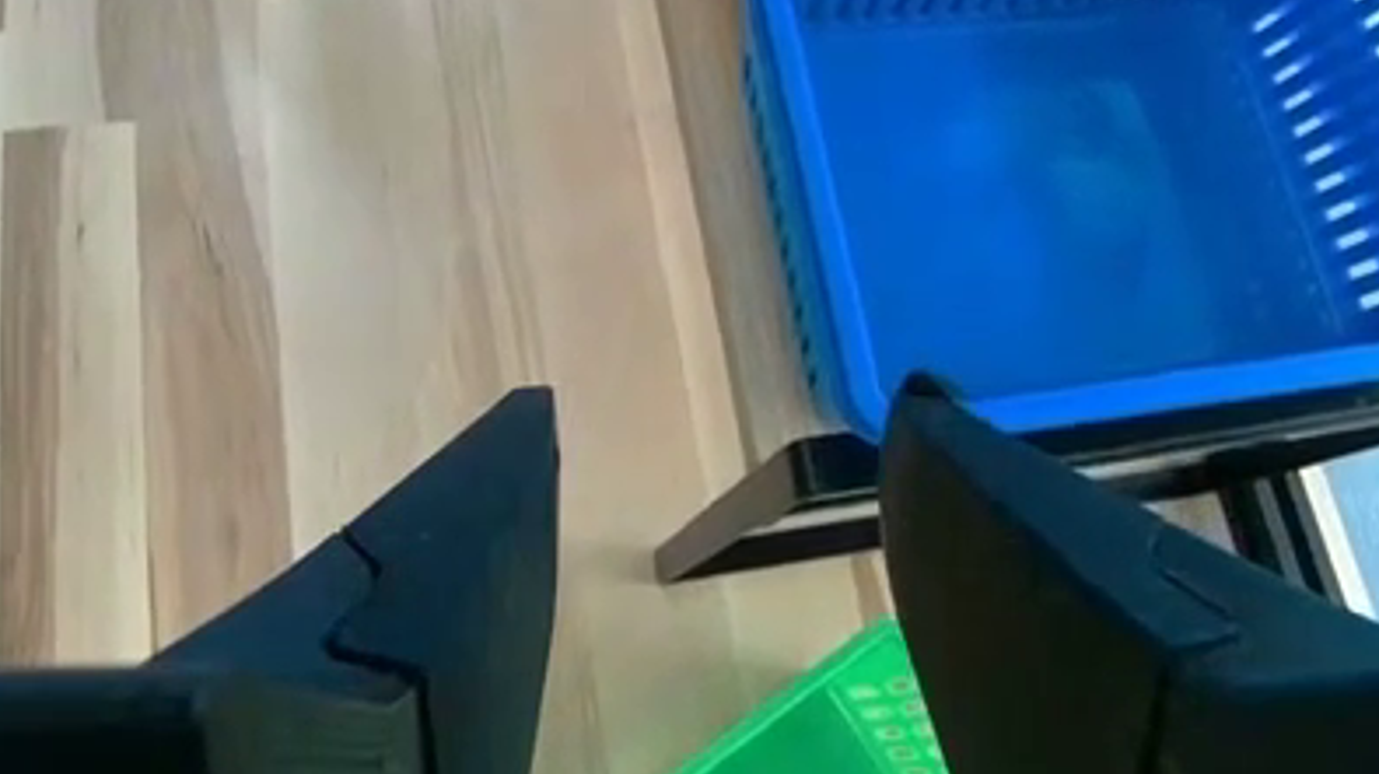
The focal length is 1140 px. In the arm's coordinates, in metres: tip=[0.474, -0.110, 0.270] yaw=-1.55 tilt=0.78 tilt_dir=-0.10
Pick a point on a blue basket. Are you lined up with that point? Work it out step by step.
Blue basket: at (1177, 162)
Going straight down, the gripper lands at: (554, 639)
Error right in the picture ≈ 0.157 m
Error up in the picture ≈ 0.117 m
Picture right, in the arm's axes = (cos(yaw), sin(yaw)) = (cos(-1.55), sin(-1.55)) = (0.021, -1.000)
Picture up, in the arm's axes = (-sin(yaw), cos(yaw)) = (1.000, 0.021)
Move = error right × picture right + error up × picture up = 0.157 × (0.021, -1.000) + 0.117 × (1.000, 0.021) = (0.120, -0.155) m
Goal = tip + move = (0.474, -0.110) + (0.120, -0.155) = (0.594, -0.265) m
Distance to move = √(0.120² + (-0.155)²) = 0.196 m
Lined up (within 0.02 m)? 0.196 ≥ 0.02, so no
